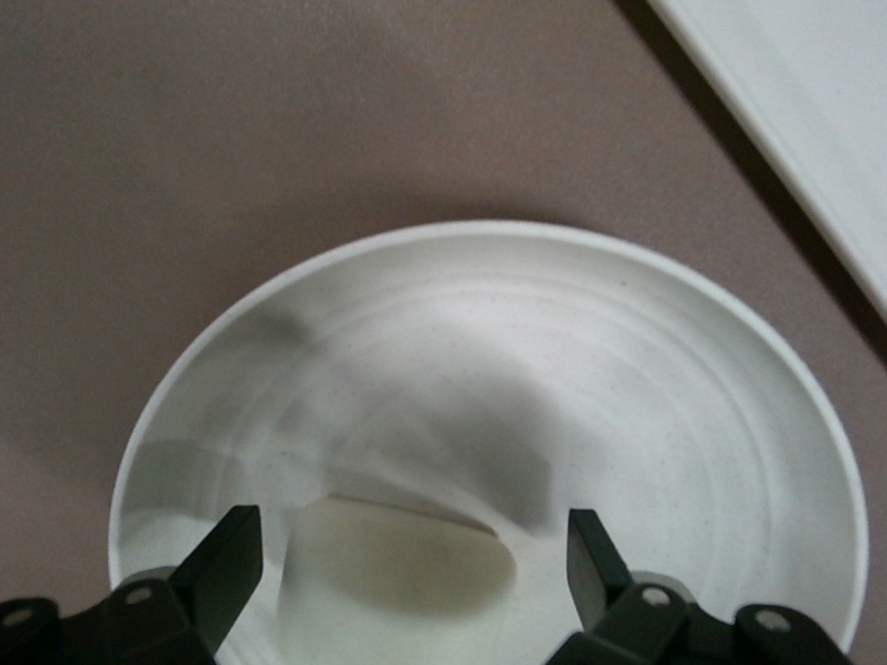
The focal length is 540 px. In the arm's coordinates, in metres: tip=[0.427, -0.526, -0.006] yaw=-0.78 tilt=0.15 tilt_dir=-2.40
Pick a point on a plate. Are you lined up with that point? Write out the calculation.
Plate: at (556, 348)
Where the gripper would land: (414, 541)
Error right in the picture ≈ 0.041 m
Error up in the picture ≈ 0.063 m
Picture right, in the arm's axes = (cos(yaw), sin(yaw)) = (cos(-0.78), sin(-0.78)) = (0.711, -0.703)
Picture up, in the arm's axes = (-sin(yaw), cos(yaw)) = (0.703, 0.711)
Move = error right × picture right + error up × picture up = 0.041 × (0.711, -0.703) + 0.063 × (0.703, 0.711) = (0.073, 0.016) m
New position = tip + move = (0.427, -0.526) + (0.073, 0.016) = (0.500, -0.510) m
Length of the move = √(0.073² + 0.016²) = 0.075 m
Lined up (within 0.02 m)? 0.075 ≥ 0.02, so no
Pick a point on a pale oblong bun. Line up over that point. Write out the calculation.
Pale oblong bun: at (402, 559)
Where the gripper would land: (414, 541)
Error right in the picture ≈ -0.004 m
Error up in the picture ≈ -0.004 m
Picture right, in the arm's axes = (cos(yaw), sin(yaw)) = (cos(-0.78), sin(-0.78)) = (0.711, -0.703)
Picture up, in the arm's axes = (-sin(yaw), cos(yaw)) = (0.703, 0.711)
Move = error right × picture right + error up × picture up = -0.004 × (0.711, -0.703) + (-0.004) × (0.703, 0.711) = (-0.006, 0.000) m
New position = tip + move = (0.427, -0.526) + (-0.006, 0.000) = (0.421, -0.526) m
Length of the move = √((-0.006)² + 0.000²) = 0.006 m
Lined up before the move (within 0.02 m)? 0.006 < 0.02, so yes
